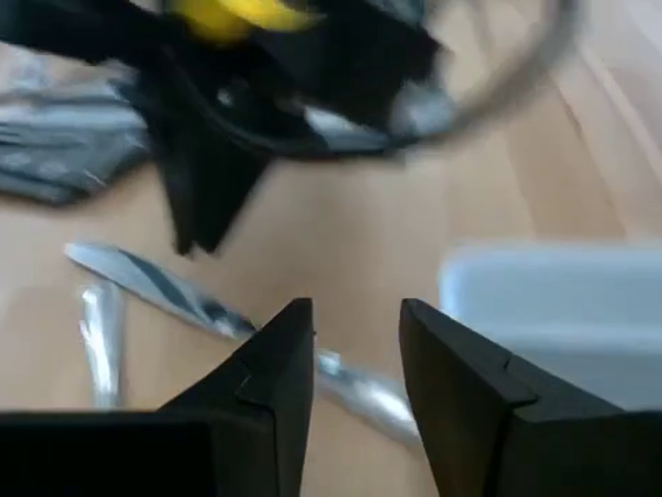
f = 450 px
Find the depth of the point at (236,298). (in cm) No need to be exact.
Somewhere near 23 cm.

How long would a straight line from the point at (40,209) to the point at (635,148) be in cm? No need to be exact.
Best guess: 38 cm.

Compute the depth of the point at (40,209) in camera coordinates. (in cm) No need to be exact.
27 cm.

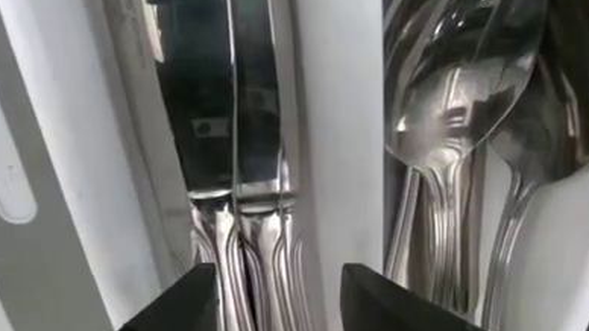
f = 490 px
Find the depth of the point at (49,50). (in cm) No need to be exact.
Somewhere near 10 cm.

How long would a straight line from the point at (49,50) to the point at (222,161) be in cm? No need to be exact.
Best guess: 5 cm.

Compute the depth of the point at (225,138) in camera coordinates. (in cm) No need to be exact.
12 cm.

